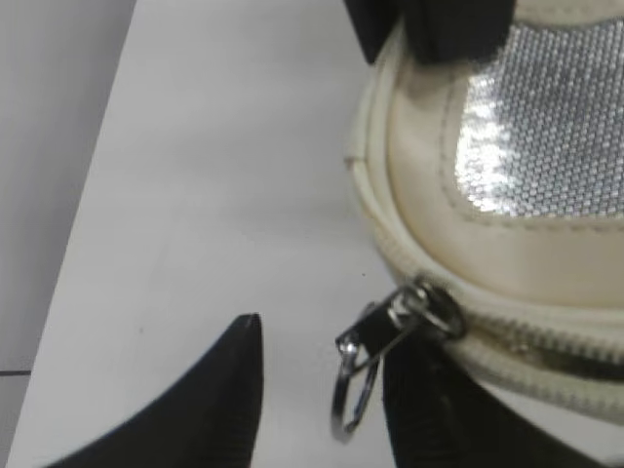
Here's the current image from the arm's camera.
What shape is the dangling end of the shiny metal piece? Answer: It is a narrow, elongated loop.
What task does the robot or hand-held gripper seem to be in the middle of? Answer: It seems to be lining up to grasp a zipper pull, likely to open or close a cream case.
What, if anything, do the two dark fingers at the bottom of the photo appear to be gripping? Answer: They don't appear to be gripping anything, as they are open with a metal zipper pull near the gap between them.
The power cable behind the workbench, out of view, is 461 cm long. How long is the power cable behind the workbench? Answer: 461 cm
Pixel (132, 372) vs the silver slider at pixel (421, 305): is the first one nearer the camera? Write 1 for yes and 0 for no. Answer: 0
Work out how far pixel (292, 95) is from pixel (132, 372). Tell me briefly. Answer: distance from pixel (292, 95) to pixel (132, 372) is roughly 19 centimetres
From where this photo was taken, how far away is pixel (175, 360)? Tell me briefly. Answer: The estimated depth of pixel (175, 360) from the camera is 28 centimetres.
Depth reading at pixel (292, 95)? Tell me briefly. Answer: Pixel (292, 95) sits 29 centimetres from the camera.
